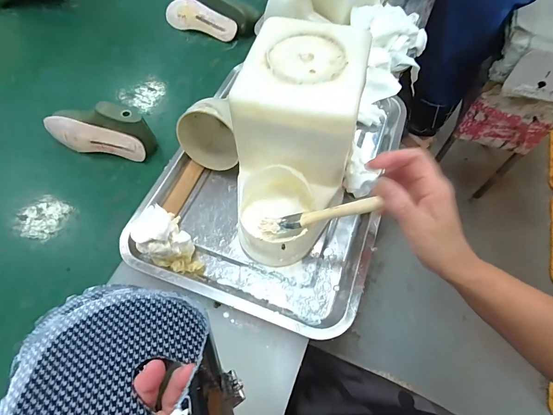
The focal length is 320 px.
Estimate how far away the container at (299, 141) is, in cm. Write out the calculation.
Endpoints: (313, 21), (264, 265)
Real span ≈ 28.7 cm
Span in pixels = √((313 − 264)² + (265 − 21)²) = 249 px
Distance from the camera = focal length × real span / span in pixels = 320 × 28.7 / 249 = 36.9 cm
